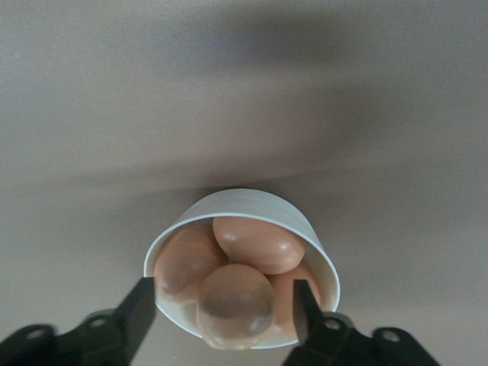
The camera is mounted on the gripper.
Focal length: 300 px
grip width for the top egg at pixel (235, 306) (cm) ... 4
